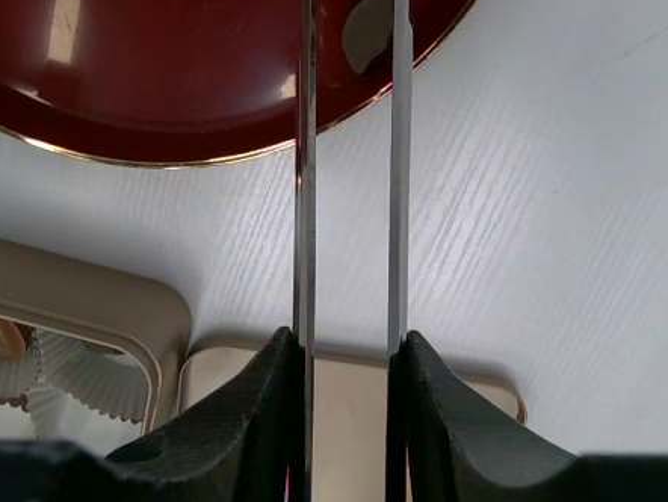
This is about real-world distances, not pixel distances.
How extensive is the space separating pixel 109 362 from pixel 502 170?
21.8 cm

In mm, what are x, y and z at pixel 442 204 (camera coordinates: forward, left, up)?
(279, -51, 22)

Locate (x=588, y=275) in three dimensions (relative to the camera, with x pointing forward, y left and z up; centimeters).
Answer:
(29.1, -12.8, -1.3)

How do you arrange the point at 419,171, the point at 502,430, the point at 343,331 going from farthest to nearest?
the point at 343,331 > the point at 419,171 > the point at 502,430

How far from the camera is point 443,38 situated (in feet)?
0.75

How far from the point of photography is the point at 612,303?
0.30m

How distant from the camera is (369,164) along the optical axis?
273 mm

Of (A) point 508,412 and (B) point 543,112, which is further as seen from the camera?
(A) point 508,412

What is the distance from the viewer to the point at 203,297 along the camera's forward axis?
0.30m

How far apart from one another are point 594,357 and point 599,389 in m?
0.02

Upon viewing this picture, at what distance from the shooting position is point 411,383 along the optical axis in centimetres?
11.3

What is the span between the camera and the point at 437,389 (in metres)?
0.10

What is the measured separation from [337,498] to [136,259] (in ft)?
0.59

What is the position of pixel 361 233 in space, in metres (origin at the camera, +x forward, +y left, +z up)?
(0.285, -0.014, 0.008)

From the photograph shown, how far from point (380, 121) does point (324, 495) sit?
0.22 metres

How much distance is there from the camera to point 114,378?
30.2 cm

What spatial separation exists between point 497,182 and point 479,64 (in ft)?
0.18

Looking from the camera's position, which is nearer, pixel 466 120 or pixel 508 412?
pixel 466 120

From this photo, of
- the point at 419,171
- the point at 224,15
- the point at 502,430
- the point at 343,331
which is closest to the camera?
the point at 502,430

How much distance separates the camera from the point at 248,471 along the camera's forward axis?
74 millimetres

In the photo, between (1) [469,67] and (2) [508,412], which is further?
(2) [508,412]

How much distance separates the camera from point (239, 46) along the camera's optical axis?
25.1cm

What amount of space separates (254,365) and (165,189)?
0.589 ft
